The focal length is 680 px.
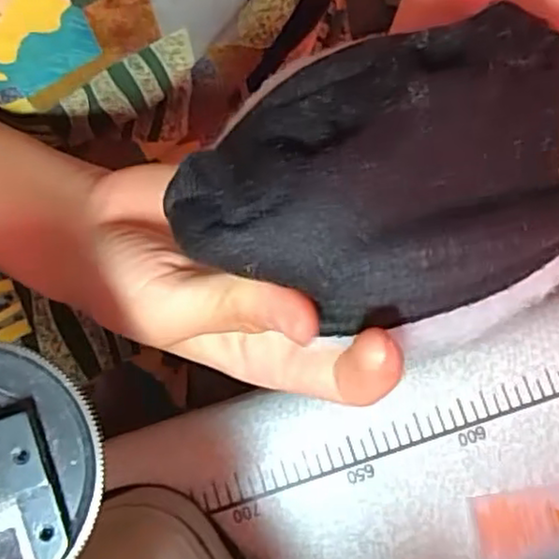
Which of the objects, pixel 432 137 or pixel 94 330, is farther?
pixel 94 330

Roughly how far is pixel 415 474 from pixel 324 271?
0.15m

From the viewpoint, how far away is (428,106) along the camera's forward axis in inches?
6.73

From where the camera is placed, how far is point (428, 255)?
0.18m

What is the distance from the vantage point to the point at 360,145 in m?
0.17

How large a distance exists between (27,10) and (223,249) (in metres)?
0.15

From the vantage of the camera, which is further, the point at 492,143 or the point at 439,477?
the point at 439,477

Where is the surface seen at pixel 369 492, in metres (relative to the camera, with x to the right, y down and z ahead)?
(0.038, 0.090, 0.296)

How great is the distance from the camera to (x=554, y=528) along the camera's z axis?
11.67 inches

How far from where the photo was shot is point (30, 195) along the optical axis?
26.4cm

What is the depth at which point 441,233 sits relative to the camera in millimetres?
175

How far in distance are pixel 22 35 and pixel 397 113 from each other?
17.4 centimetres

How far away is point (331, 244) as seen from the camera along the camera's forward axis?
174mm

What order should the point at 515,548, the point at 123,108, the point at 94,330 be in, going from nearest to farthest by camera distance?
the point at 515,548
the point at 123,108
the point at 94,330

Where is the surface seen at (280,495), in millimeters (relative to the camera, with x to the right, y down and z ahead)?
(0, 92, 293)

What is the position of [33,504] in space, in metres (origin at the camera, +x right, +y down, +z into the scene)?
(-0.054, 0.049, 0.147)

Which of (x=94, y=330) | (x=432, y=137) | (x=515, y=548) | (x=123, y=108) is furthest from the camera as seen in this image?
(x=94, y=330)

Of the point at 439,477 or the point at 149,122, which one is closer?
the point at 439,477

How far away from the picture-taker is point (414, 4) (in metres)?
0.24

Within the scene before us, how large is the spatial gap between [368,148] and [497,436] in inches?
7.12

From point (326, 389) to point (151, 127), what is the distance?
257 millimetres

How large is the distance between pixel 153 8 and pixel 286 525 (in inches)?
9.35

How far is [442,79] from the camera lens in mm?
172
